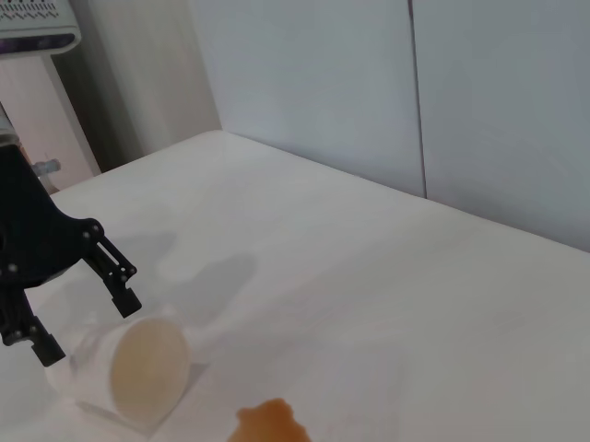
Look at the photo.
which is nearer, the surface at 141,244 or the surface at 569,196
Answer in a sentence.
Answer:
Between the surface at 141,244 and the surface at 569,196, the one more in the foreground is the surface at 569,196.
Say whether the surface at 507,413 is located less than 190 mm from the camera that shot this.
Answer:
no
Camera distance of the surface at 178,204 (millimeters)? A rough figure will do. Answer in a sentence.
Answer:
The depth of the surface at 178,204 is 700 mm.
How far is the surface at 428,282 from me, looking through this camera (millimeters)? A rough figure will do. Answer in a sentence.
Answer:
Along the camera's viewing axis, the surface at 428,282 is 476 mm out.
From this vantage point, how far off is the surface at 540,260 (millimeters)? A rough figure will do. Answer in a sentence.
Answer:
From the viewpoint of this photo, the surface at 540,260 is 474 mm away.
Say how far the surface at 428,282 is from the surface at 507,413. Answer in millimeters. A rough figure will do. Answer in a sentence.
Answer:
The distance of the surface at 428,282 from the surface at 507,413 is about 146 mm.
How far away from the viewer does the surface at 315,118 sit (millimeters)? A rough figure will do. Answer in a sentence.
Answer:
The surface at 315,118 has a depth from the camera of 700 mm.
